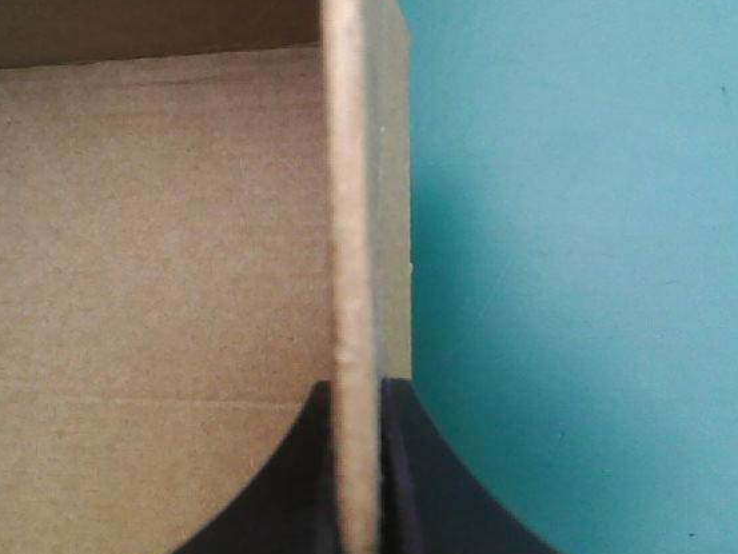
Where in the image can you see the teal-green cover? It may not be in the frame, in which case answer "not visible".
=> (569, 232)
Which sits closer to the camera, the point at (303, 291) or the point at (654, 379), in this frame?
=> point at (303, 291)
